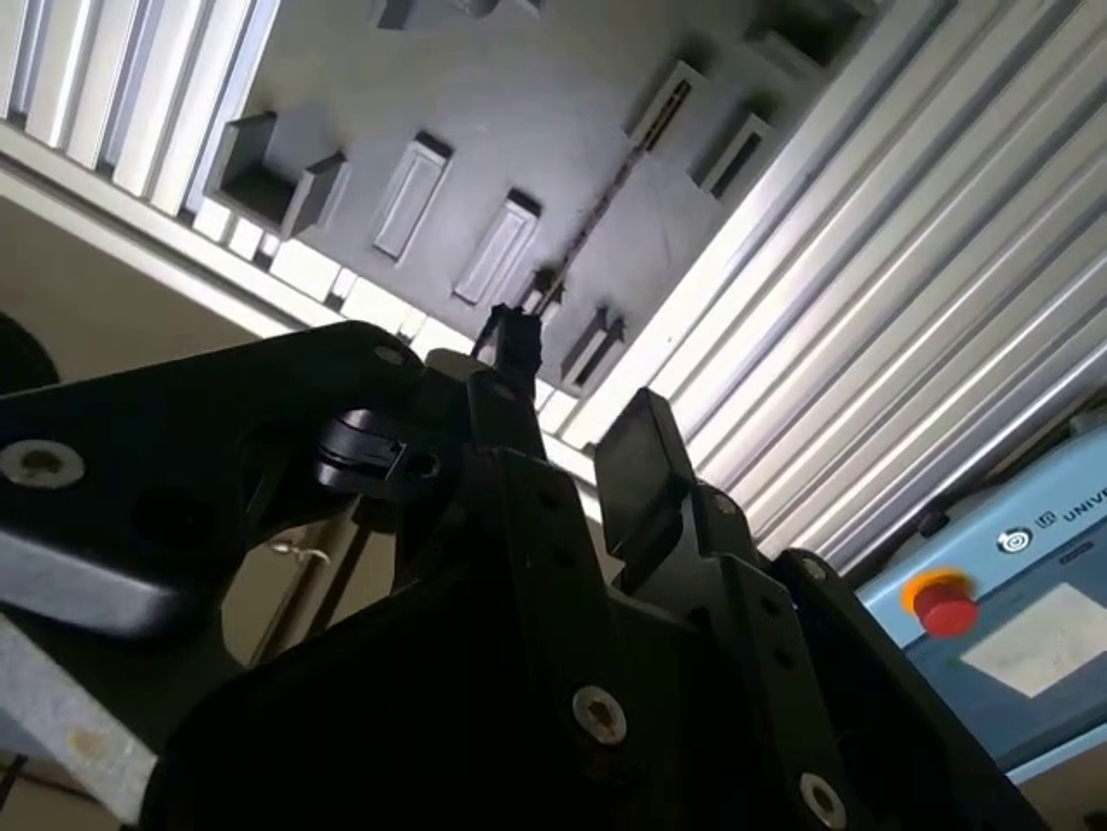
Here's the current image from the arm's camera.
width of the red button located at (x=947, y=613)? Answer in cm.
around 2.8 centimetres

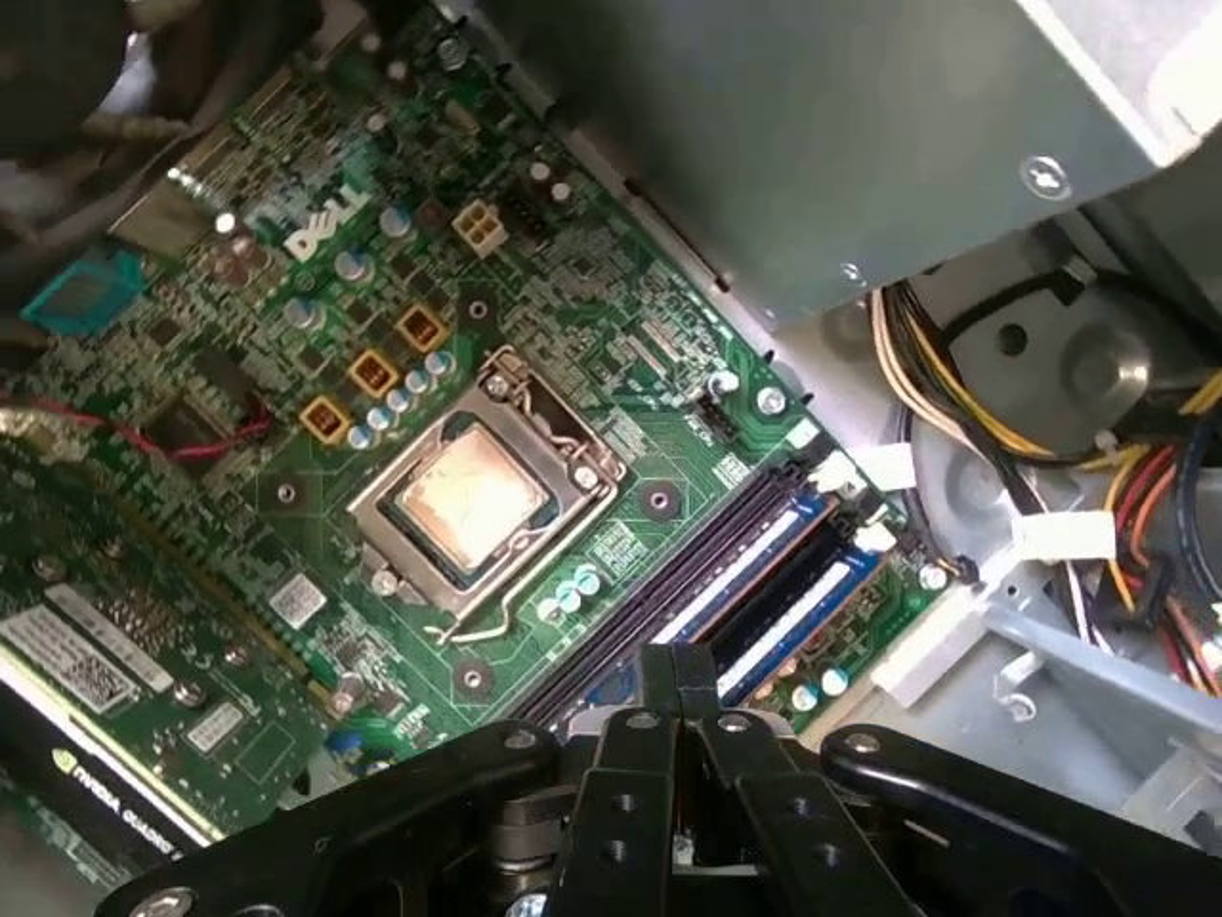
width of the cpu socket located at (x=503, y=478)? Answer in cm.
around 4.6 centimetres

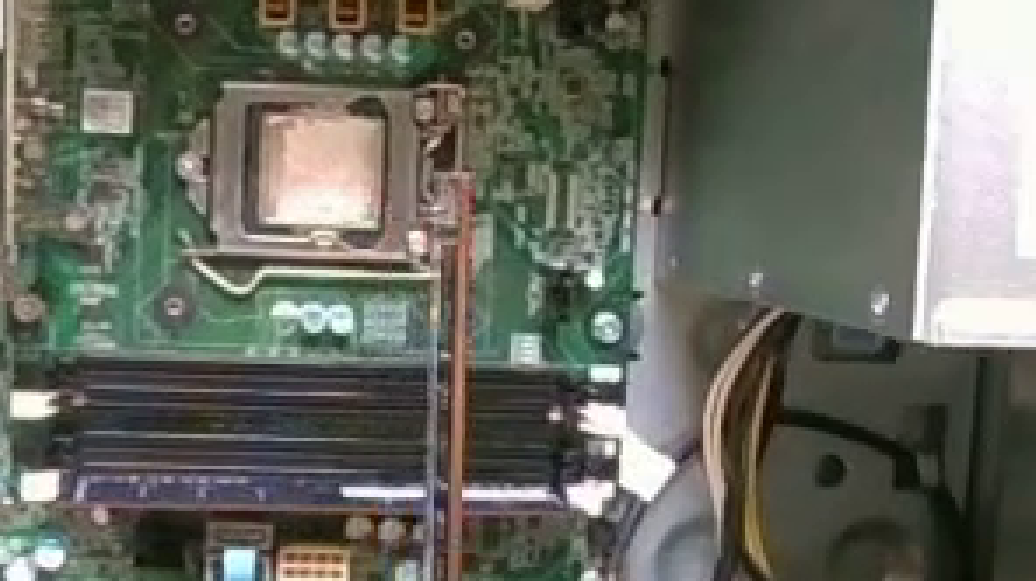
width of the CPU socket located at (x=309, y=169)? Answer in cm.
around 6.2 centimetres

